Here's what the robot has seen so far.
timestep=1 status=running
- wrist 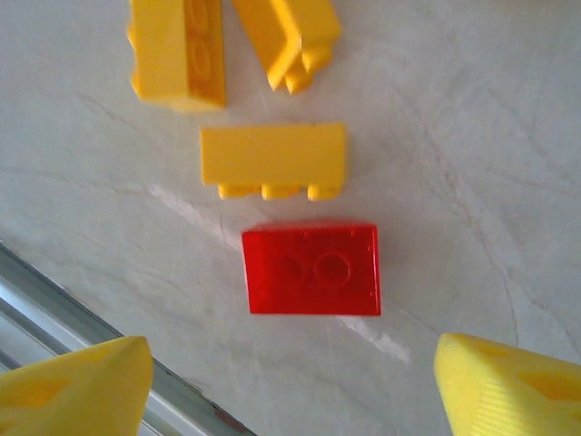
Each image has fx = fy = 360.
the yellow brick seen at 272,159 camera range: 11 cm
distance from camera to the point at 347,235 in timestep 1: 12 cm
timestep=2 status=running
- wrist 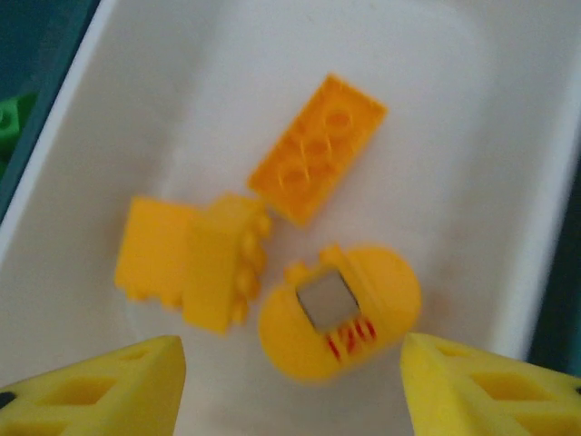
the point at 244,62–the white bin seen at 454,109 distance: 11 cm
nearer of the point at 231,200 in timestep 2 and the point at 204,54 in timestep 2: the point at 231,200 in timestep 2
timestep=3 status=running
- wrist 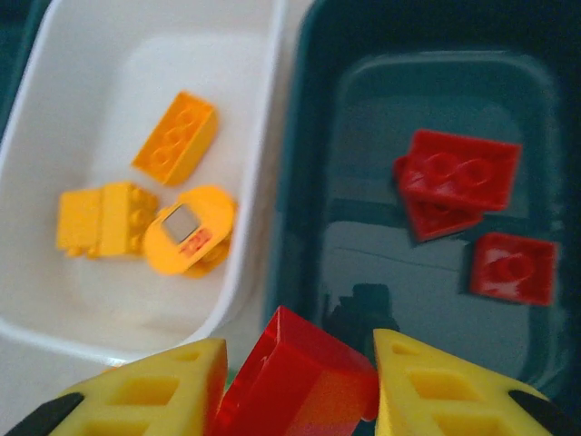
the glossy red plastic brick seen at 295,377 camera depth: 7 cm
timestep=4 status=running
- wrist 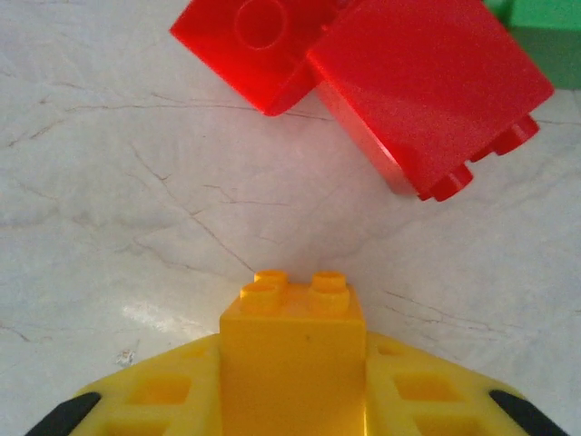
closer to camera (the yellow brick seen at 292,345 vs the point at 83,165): the yellow brick seen at 292,345
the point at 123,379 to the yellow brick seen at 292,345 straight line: 3 cm
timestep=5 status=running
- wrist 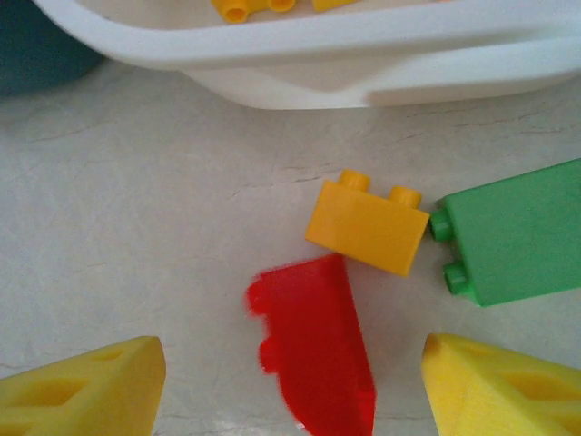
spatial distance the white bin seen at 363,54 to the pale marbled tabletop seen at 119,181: 12 cm
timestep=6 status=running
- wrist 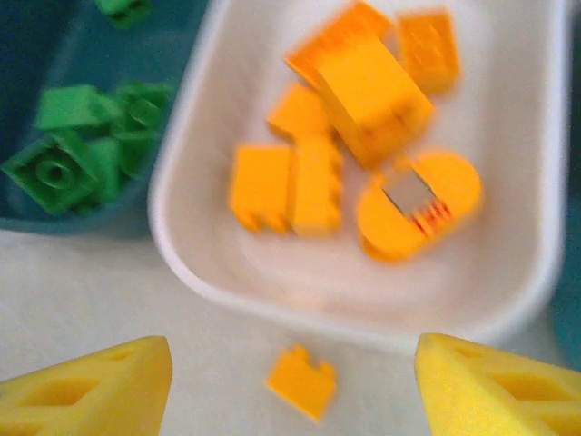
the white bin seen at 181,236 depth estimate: 16 cm
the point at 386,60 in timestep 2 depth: 18 cm
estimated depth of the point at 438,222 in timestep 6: 17 cm
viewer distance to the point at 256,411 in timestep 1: 17 cm
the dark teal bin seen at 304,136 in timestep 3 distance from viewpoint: 19 cm
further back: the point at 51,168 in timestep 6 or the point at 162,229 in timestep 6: the point at 51,168 in timestep 6
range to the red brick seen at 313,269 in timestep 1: 13 cm
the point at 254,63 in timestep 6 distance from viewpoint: 23 cm
